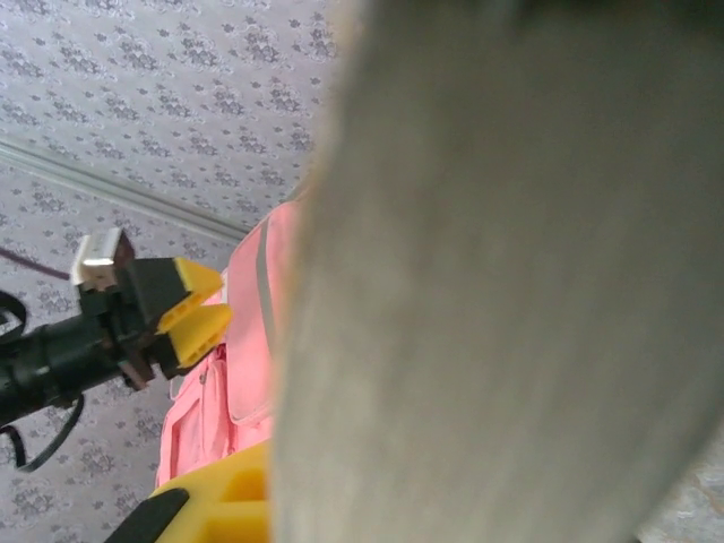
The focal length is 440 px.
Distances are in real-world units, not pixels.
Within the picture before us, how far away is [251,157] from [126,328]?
523 millimetres

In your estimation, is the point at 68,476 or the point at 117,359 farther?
the point at 68,476

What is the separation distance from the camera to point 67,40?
56.7 centimetres

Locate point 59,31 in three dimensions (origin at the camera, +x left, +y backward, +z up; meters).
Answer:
(0.387, -0.556, 0.305)

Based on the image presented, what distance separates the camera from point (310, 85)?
608 mm

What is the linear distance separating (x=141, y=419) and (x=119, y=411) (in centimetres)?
3.8

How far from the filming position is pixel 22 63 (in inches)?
23.82

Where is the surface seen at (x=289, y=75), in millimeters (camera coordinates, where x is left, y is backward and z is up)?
(102, -595, 265)

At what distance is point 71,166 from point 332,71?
527mm

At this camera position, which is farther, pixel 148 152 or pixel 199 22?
pixel 148 152

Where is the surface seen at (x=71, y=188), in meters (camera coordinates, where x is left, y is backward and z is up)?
(0.529, -0.791, 0.149)

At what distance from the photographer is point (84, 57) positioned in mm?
590

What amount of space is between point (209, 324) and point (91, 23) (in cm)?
45.5

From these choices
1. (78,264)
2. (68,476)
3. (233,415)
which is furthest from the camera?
(68,476)

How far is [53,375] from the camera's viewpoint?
0.27 m

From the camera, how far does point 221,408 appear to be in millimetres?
429

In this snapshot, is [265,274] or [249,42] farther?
[249,42]

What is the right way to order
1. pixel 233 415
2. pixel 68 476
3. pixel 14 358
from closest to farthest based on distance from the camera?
pixel 14 358 < pixel 233 415 < pixel 68 476

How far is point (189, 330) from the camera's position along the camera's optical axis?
13.23 inches

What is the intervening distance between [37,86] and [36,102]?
0.04 m

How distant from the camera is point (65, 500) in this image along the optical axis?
2.062ft

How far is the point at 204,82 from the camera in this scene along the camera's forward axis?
0.62 meters

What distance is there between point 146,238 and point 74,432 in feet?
1.17
